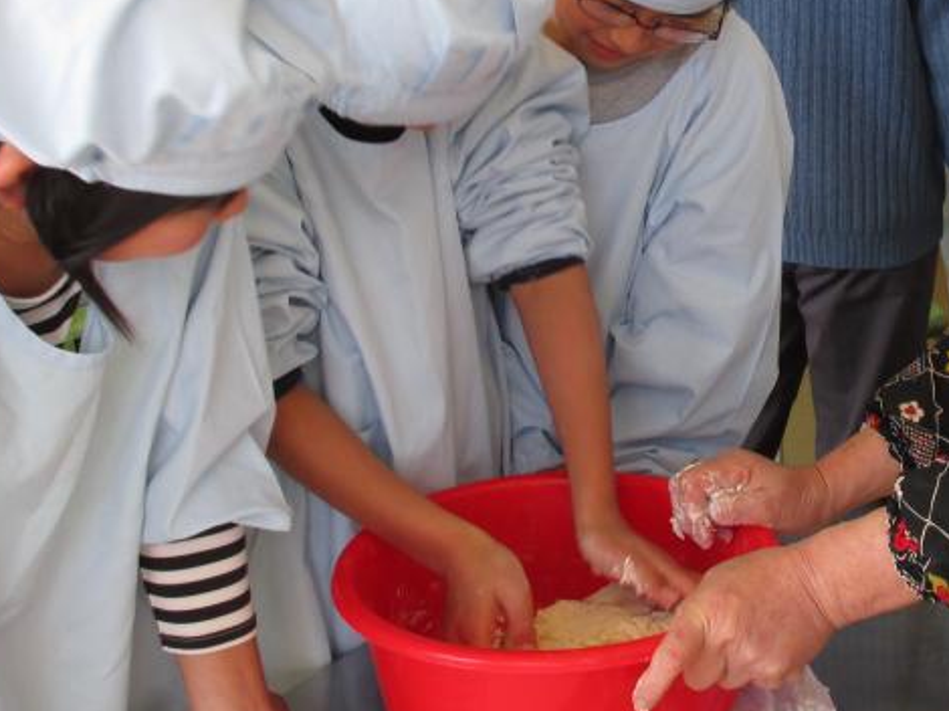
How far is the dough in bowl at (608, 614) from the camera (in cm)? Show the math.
Endpoints: (534, 632), (665, 611)
Real size ≈ 9.5 cm
Size in pixels = √((665 − 534)² + (632 − 611)²) = 133 px
Focal length ≈ 1520 px
Depth = focal length × real size ÷ size in pixels = 1520 × 9.5 ÷ 133 = 108.6 cm
